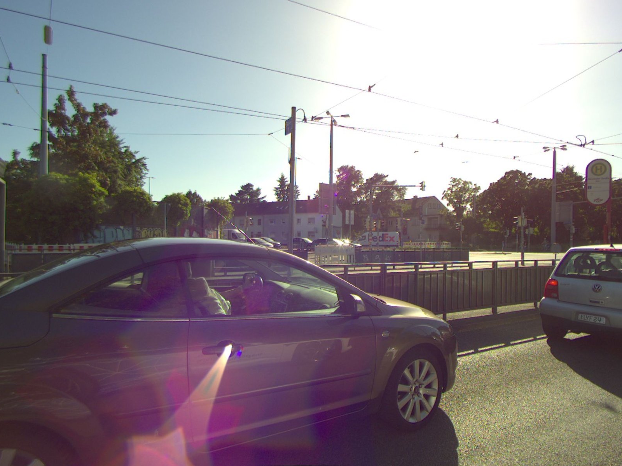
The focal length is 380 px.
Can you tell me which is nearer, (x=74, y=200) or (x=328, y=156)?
(x=74, y=200)

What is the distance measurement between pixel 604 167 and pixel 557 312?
681 cm

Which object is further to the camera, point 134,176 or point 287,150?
point 134,176

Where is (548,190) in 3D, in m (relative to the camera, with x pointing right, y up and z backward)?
(37.36, 6.46, -60.87)

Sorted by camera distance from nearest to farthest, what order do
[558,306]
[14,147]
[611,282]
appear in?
[611,282]
[558,306]
[14,147]

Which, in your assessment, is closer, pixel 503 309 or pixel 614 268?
pixel 614 268

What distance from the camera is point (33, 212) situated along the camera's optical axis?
1887 cm

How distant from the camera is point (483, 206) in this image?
69.8 m

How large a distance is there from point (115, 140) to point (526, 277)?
156 ft

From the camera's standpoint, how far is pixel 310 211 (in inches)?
3122

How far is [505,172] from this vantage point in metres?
69.5

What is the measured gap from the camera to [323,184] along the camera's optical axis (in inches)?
1379

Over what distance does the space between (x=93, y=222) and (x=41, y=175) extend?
10.7 ft

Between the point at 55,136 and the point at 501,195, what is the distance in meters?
73.2

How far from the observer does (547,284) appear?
233 inches

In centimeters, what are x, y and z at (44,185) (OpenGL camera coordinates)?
(-1357, 235, -1933)

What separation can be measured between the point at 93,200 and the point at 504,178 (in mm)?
66762

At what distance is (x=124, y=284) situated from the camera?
3153 mm

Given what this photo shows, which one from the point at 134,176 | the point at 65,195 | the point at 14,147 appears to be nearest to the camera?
the point at 65,195

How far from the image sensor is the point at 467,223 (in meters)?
61.2

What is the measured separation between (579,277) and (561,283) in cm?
25

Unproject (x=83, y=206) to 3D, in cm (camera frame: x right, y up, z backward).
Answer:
(-1208, 135, -2014)

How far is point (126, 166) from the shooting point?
46.1 m
